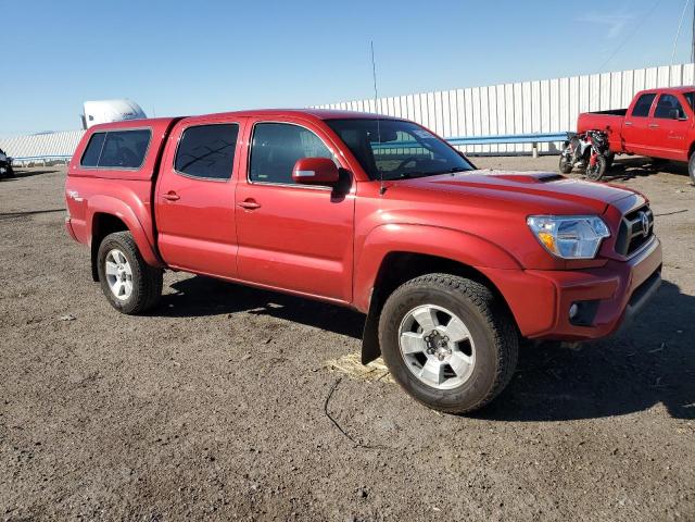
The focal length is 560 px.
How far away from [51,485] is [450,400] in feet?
7.14

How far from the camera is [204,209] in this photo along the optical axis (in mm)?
4543

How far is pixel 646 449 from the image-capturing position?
116 inches

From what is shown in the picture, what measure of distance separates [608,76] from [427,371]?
663 inches

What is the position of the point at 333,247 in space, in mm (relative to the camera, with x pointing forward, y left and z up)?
(3797, 92, 92)

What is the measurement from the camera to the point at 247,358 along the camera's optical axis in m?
4.39

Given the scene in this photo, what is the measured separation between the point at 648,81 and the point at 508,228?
16.3m

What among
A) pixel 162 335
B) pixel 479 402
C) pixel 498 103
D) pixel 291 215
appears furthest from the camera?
pixel 498 103

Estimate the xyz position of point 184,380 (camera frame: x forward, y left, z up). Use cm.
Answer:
(405, 118, -86)

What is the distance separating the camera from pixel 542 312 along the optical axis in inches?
119

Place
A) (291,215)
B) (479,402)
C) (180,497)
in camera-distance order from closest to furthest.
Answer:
(180,497), (479,402), (291,215)

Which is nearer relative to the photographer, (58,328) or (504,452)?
(504,452)

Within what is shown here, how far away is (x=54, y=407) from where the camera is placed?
370 cm

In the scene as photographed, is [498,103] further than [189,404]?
Yes

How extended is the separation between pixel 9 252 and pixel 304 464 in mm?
8185

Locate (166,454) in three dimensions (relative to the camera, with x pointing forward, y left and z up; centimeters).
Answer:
(308, 99, -106)

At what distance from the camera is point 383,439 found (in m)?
3.16

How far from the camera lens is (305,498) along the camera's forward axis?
8.77ft

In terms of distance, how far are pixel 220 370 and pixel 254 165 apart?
5.14ft

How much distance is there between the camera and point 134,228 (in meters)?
5.11

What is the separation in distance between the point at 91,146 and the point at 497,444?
5.01 metres

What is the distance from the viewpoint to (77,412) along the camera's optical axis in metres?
3.61

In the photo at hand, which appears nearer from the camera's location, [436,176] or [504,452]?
[504,452]
